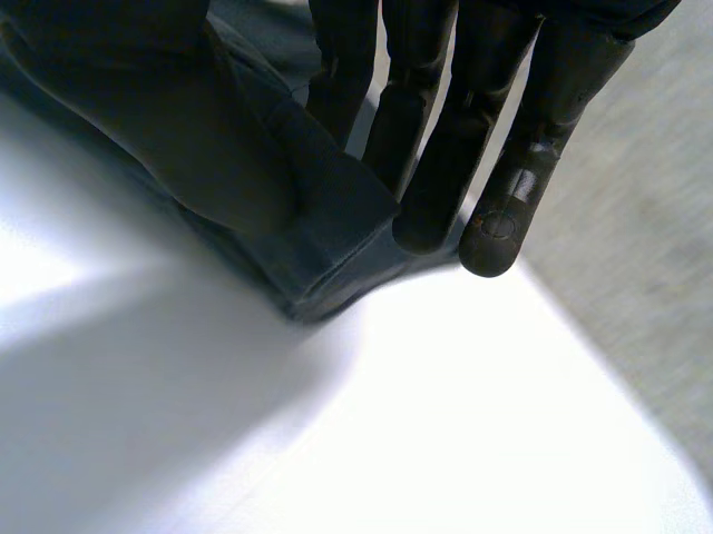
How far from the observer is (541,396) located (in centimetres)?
37.4

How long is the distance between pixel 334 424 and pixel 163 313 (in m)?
0.091

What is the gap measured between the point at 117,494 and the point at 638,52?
616mm

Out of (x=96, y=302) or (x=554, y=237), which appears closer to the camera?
(x=96, y=302)

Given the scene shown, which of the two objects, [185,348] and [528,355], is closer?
[185,348]

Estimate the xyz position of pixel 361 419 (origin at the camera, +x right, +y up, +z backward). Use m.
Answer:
(0.004, -0.077, -0.215)

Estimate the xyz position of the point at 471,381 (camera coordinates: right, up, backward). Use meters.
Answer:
(0.084, -0.083, -0.308)

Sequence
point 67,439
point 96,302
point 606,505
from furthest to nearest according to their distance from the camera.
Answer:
point 606,505 > point 96,302 > point 67,439

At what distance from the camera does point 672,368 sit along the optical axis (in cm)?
54.4

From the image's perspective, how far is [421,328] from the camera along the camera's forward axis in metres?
0.307

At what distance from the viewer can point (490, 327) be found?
38.9cm

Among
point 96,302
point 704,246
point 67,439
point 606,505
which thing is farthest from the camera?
point 704,246

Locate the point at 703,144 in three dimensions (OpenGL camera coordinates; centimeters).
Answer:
(38.9, 13.2, -48.1)

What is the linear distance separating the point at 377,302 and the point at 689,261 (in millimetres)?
440

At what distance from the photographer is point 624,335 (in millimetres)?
562

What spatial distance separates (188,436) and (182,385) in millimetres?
20

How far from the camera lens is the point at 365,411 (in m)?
0.221

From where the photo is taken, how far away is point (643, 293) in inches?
21.33

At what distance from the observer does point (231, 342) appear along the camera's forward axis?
0.195 metres

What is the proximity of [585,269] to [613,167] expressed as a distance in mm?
132

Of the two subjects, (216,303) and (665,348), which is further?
(665,348)

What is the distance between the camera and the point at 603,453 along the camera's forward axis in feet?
1.272

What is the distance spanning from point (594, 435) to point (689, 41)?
42.7 cm
